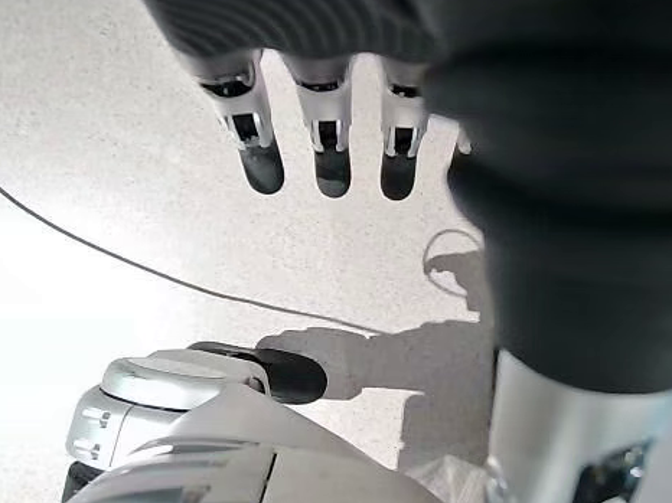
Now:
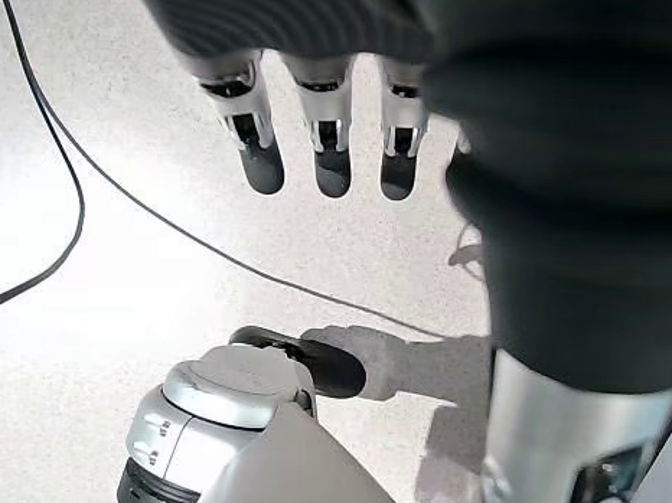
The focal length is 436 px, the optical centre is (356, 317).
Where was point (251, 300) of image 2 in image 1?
[195, 316]
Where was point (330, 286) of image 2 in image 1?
[278, 291]
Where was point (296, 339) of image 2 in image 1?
[250, 349]
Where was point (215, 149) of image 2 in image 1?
[138, 171]
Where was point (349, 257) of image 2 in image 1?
[292, 261]
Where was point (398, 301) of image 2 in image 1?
[348, 298]
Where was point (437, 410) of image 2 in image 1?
[407, 400]
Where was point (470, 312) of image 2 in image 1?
[419, 297]
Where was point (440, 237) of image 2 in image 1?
[378, 229]
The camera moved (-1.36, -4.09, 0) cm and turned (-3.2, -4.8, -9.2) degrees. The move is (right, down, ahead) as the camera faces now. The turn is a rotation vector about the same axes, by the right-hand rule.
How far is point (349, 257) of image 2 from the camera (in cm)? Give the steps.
Same point in image 1: (292, 261)
Lens distortion: small
With the camera's turn undone = (292, 261) rotated by (3.2, 4.8, 9.2) degrees = (340, 230)
Disparity in y = 230 - 257 = -27 px
Pixels from centre = 230 - 317 = -87 px
Depth = (focal length × move down - pixels from centre × move ahead) / disparity = (436 × (-4.09) - (-87) × 0) / (-27) = (-1783.24 - 0) / (-27) = -1783.24 / (-27) = 66.0 cm
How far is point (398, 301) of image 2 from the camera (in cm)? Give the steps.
Same point in image 1: (348, 298)
Lens distortion: small
With the camera's turn undone = (348, 298) rotated by (3.2, 4.8, 9.2) degrees = (390, 275)
Disparity in y = 275 - 301 = -26 px
Pixels from centre = 275 - 317 = -42 px
Depth = (focal length × move down - pixels from centre × move ahead) / disparity = (436 × (-4.09) - (-42) × 0) / (-26) = (-1783.24 - 0) / (-26) = -1783.24 / (-26) = 68.6 cm
